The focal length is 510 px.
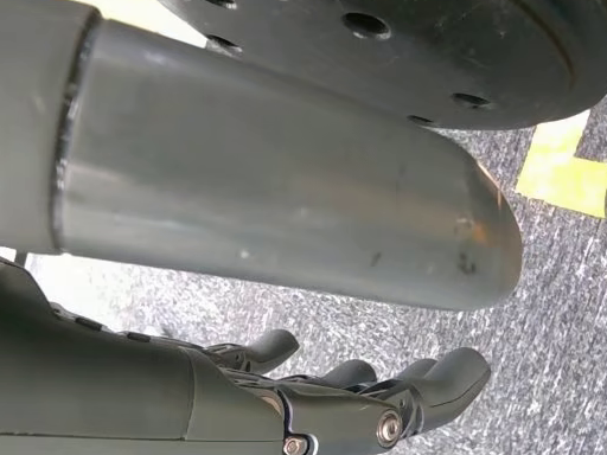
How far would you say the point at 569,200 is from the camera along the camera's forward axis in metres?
0.746

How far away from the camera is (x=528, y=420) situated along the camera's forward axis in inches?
29.05

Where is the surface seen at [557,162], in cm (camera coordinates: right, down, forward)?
(39.8, -10.2, 77.1)

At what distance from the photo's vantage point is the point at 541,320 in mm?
743

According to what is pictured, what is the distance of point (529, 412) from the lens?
739 millimetres

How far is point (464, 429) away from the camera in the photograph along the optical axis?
82.5cm

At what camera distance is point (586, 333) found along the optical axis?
687 mm

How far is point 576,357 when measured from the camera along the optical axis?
0.692 m

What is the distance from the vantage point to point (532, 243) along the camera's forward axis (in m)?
0.776

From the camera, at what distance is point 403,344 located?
2.883 ft
